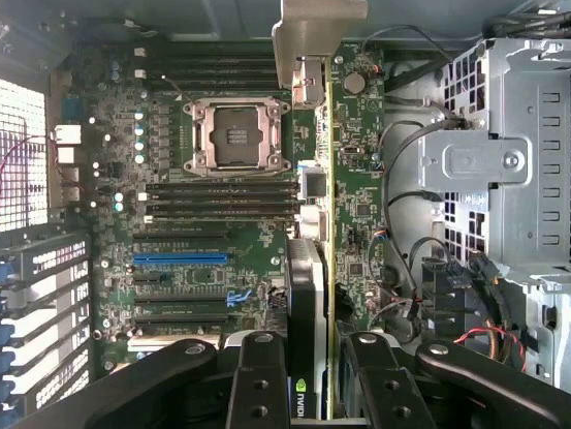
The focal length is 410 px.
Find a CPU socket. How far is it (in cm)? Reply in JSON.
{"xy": [236, 131], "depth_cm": 39.2}
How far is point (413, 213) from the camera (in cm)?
41.2
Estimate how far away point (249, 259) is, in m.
0.397
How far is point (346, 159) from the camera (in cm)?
39.8
